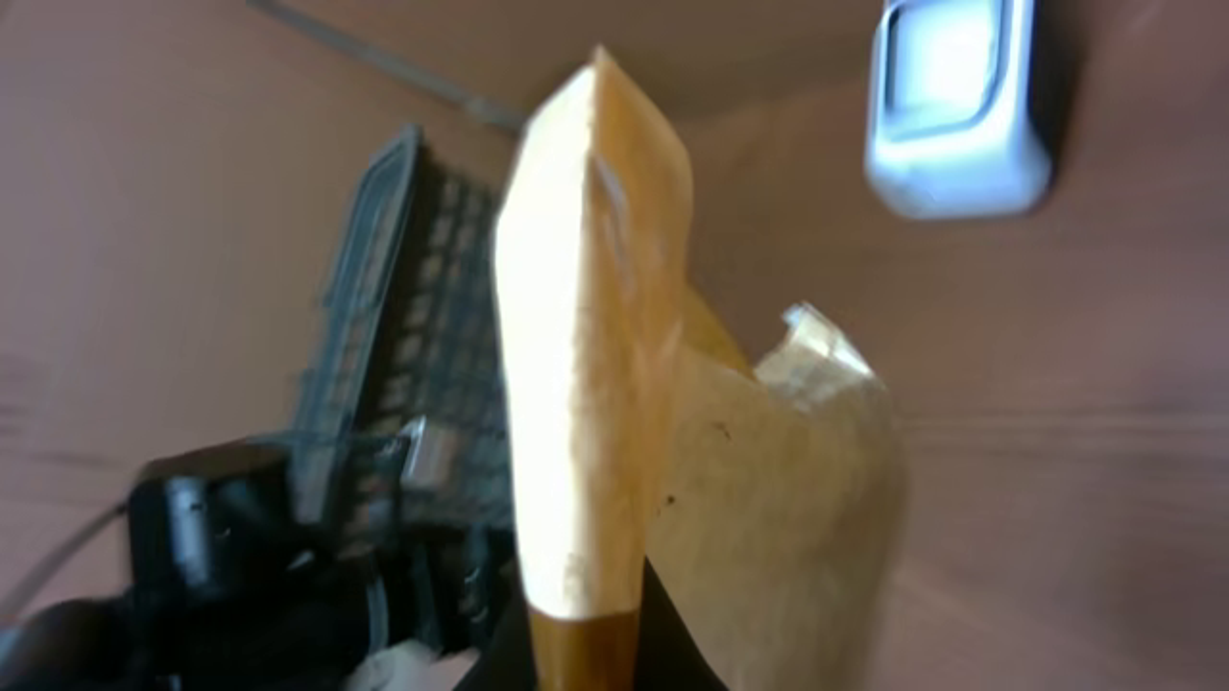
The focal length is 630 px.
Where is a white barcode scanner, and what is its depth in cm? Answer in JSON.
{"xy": [957, 154], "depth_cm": 34.8}
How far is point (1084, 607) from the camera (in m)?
0.300
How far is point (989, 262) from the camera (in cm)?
38.2
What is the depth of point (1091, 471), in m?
0.312
